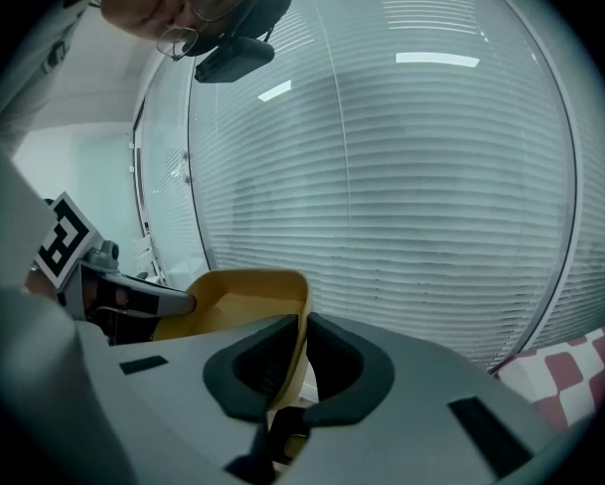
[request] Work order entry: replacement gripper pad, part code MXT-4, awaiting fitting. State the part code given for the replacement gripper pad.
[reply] MXT-4
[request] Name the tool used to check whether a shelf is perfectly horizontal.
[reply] A spirit level
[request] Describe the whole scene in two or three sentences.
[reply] A fisheye view looks past a gripper's grey body and dark fingertips toward a yellow container. Behind it are glass panels with pale horizontal blinds, and a red-and-white checked surface shows at the lower right. Part of a person wearing glasses is visible at the top, and another device with a black-and-white marker is on the left.
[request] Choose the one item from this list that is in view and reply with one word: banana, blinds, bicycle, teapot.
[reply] Blinds
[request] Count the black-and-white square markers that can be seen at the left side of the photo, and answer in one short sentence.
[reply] There is one black-and-white square marker.
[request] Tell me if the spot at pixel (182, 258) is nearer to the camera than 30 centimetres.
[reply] No
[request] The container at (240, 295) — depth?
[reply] 17.0 centimetres
